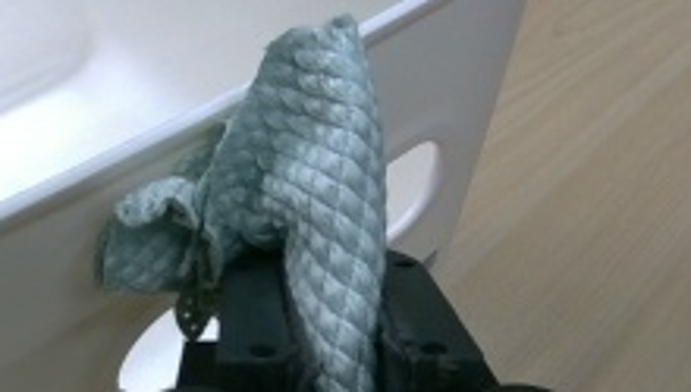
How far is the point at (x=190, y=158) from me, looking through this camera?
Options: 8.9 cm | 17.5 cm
8.9 cm
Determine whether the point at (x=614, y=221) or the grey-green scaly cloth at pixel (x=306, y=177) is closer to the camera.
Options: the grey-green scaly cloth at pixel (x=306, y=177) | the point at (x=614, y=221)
the grey-green scaly cloth at pixel (x=306, y=177)
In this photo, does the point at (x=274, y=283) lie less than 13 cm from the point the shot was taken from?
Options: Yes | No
Yes
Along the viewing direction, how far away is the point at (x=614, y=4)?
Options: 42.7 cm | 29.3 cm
42.7 cm
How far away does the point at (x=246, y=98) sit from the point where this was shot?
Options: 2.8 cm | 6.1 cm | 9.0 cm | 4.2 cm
9.0 cm
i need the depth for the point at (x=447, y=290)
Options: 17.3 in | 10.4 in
10.4 in
